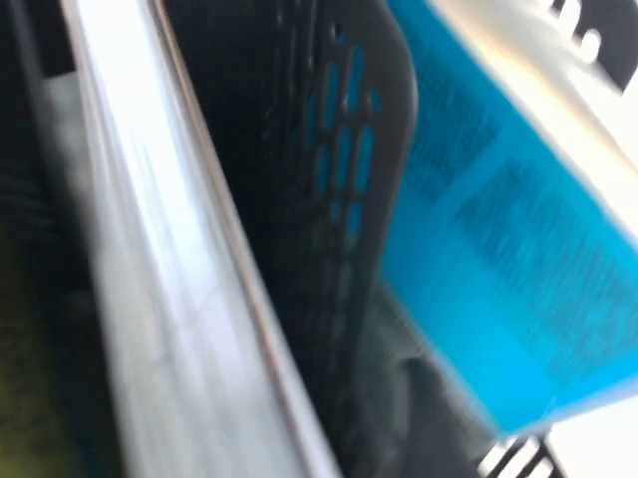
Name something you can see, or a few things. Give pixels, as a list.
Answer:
- blue book [498,250]
- mesh divider [339,199]

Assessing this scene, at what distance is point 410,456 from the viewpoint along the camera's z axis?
0.249 ft

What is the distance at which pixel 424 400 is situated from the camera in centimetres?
9.2

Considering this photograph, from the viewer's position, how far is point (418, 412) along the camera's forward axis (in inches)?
3.44
